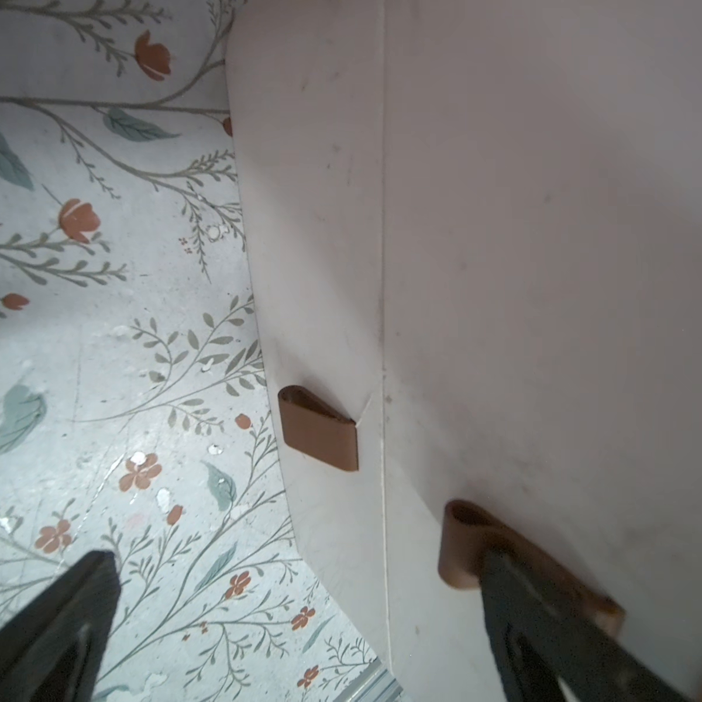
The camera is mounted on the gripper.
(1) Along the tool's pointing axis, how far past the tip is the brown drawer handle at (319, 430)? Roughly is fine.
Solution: 5 cm
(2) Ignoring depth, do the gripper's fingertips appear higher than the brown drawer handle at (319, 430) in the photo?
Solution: no
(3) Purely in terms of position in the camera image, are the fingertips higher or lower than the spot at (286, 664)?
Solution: higher
